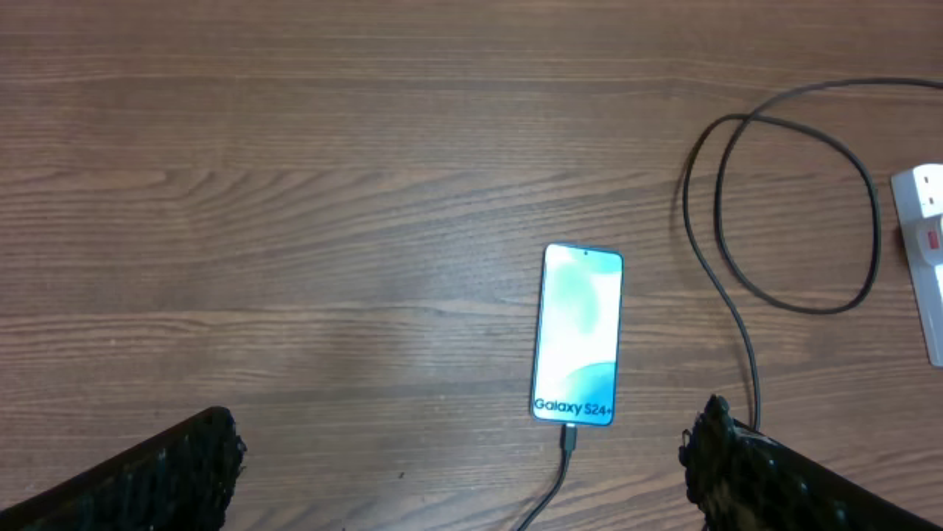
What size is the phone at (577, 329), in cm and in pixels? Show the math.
Real size ~ 15.6 cm
Endpoints: (571, 422), (584, 248)
Size in the image = sqrt((584 - 571)**2 + (422 - 248)**2) = 174 px
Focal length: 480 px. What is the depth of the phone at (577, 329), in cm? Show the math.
Depth = focal length * real size / size in the image = 480 * 15.6 / 174 = 43.0 cm
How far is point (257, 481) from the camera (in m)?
0.39
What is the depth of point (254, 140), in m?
0.43
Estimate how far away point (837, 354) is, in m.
0.47
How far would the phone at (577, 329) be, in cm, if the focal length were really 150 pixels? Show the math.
Depth = focal length * real size / size in the image = 150 * 15.6 / 174 = 13.4 cm
